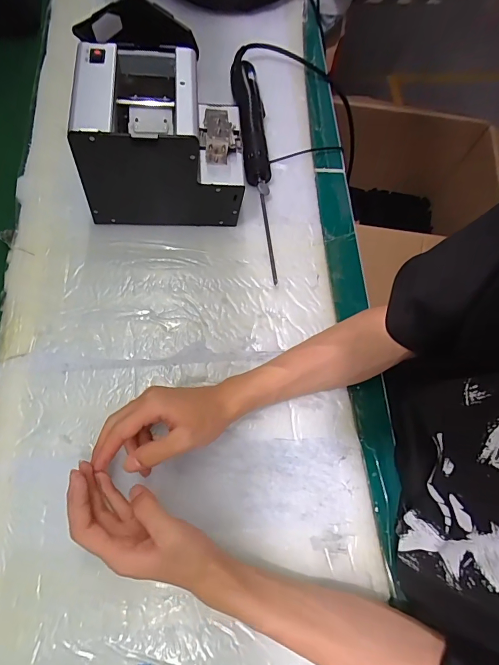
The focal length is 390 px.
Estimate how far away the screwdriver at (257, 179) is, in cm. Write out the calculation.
Edge pixels: (240, 50), (276, 284)
Physical size across the view ≈ 31.6 cm
Size in pixels = sqrt((276 - 240)^2 + (284 - 50)^2) = 237 px
Distance = focal length * physical size / size in pixels = 390 * 31.6 / 237 = 52.0 cm
